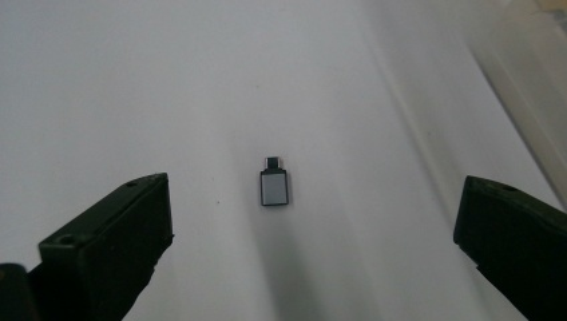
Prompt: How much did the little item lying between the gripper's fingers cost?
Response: I can't tell its price from the photo.

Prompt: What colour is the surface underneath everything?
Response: It's a pale white or light grey.

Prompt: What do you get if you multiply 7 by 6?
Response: Multiplying 7 by 6 gives 42.

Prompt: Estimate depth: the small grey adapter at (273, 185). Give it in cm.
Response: 16cm.

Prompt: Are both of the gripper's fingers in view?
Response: Yes, one shows at the left and the other at the right.

